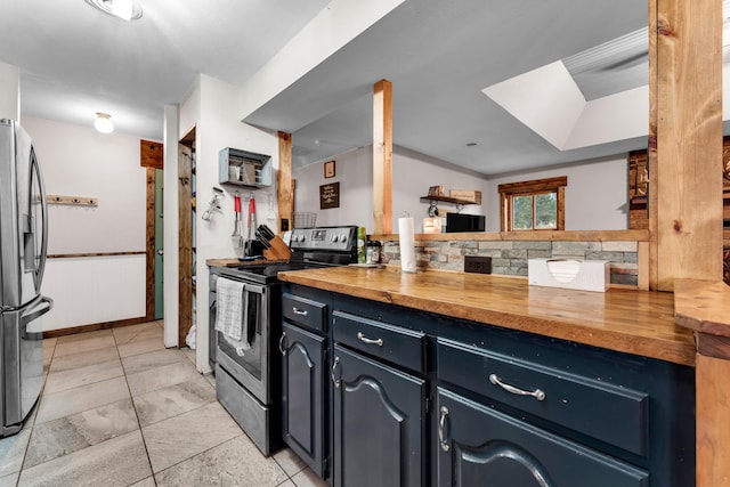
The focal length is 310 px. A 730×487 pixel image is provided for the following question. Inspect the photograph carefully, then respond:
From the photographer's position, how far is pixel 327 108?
2.29 metres

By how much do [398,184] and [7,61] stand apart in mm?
3460

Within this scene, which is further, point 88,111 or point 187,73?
point 88,111

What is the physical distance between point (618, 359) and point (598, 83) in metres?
2.82

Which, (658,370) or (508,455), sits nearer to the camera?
(658,370)

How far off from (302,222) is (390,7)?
3177mm

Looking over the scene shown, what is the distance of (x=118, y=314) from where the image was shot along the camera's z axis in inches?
143

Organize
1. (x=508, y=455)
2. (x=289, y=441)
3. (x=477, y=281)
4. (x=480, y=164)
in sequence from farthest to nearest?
1. (x=480, y=164)
2. (x=289, y=441)
3. (x=477, y=281)
4. (x=508, y=455)

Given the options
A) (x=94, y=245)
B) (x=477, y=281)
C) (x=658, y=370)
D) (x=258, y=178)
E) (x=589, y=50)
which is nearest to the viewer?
(x=658, y=370)

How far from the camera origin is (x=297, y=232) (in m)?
2.50

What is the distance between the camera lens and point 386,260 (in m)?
1.86

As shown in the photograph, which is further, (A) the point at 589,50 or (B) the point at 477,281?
(A) the point at 589,50

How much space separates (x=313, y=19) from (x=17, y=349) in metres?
2.43

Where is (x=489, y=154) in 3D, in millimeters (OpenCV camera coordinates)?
(1647, -1173, 4129)

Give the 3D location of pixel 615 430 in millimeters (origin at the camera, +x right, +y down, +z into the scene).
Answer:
(452, 338, 566)

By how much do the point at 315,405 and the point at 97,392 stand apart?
187 centimetres

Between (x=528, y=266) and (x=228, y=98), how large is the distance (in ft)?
8.31

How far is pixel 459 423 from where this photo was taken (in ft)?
2.62

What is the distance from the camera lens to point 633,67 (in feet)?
7.41

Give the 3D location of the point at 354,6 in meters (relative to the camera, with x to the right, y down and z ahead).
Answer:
(-0.05, -1.12, 1.47)

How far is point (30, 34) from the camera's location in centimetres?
192

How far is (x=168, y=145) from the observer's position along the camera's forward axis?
297 centimetres

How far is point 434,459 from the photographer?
34.7 inches
